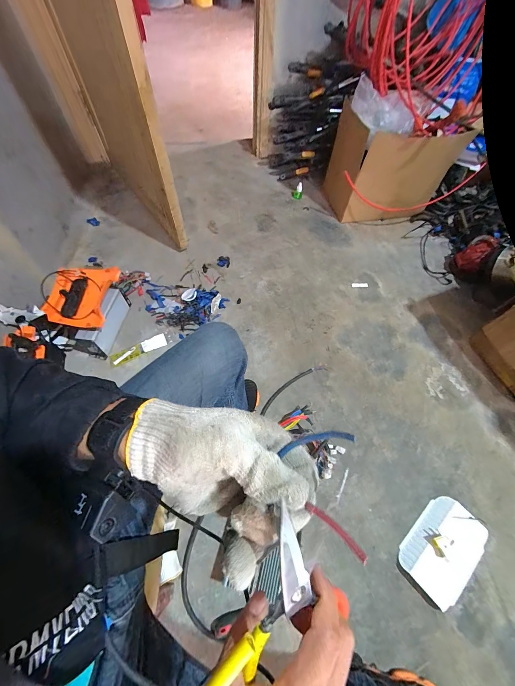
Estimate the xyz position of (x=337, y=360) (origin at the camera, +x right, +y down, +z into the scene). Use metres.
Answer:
(0.296, 0.066, 1.015)

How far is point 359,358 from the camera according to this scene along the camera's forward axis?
101.2cm

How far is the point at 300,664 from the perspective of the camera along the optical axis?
0.567 ft

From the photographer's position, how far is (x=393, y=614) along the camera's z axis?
687 millimetres

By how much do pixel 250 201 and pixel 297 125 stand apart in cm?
48.5

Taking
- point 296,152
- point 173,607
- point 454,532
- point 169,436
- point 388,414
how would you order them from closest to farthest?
point 169,436 → point 173,607 → point 454,532 → point 388,414 → point 296,152

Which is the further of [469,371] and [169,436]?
[469,371]

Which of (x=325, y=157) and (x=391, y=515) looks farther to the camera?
(x=325, y=157)

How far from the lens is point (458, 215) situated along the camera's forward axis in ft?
4.185

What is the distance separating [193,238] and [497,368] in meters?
1.293

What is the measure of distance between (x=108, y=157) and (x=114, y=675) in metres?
2.030

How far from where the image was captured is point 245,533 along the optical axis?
18.8 centimetres

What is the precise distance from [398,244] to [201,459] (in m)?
1.461

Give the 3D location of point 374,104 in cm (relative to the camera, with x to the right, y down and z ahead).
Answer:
(44.8, -91.1, 105.3)

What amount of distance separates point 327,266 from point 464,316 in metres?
0.586

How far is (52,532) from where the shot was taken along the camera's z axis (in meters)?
0.199

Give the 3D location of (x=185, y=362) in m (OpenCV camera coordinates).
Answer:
(-0.116, 0.031, 0.440)

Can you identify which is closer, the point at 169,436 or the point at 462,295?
the point at 169,436

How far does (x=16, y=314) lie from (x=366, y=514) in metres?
1.190

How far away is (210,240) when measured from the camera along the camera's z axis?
1286 mm

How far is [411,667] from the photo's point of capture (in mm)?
641

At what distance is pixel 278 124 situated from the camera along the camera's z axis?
1.585 m

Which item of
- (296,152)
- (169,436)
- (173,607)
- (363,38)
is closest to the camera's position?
(169,436)
